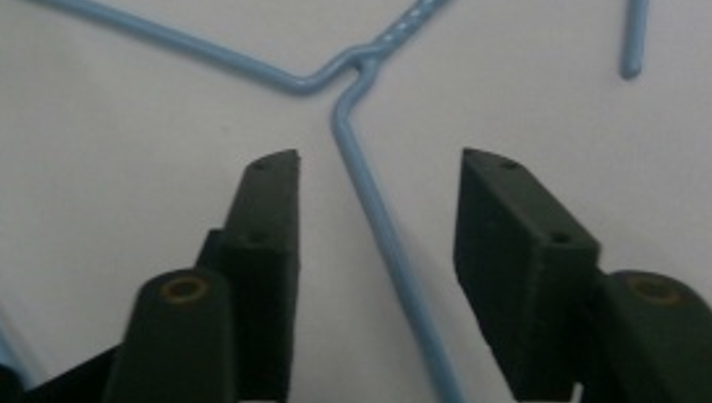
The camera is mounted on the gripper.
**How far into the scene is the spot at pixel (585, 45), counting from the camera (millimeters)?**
About 159 millimeters

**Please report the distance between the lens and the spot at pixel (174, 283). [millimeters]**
About 69 millimeters

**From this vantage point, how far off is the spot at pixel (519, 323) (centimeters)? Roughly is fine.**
About 8 centimeters

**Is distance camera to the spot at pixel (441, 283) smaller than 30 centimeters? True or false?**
True

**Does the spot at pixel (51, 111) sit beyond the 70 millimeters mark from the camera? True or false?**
True

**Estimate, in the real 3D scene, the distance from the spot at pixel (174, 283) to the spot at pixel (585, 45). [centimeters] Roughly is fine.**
About 13 centimeters

